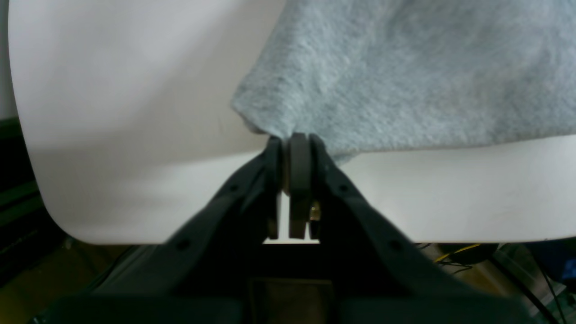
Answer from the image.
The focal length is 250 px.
What's the distance from my viewpoint to the surface at (194, 177)?
0.223 m
what depth is the surface at (165, 111) at
0.210 m
how far away is the surface at (127, 176) from the surface at (151, 101)
0.079 m
